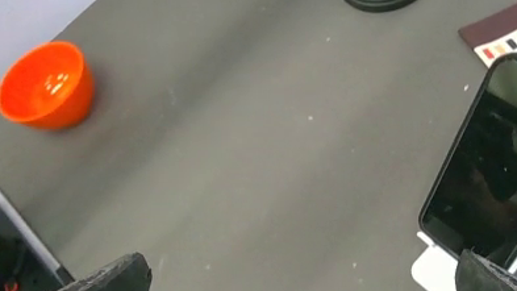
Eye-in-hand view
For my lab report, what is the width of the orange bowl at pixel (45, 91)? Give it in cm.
10.9 cm
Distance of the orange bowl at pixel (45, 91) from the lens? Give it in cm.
62.4 cm
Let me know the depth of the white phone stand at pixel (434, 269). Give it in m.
0.435 m
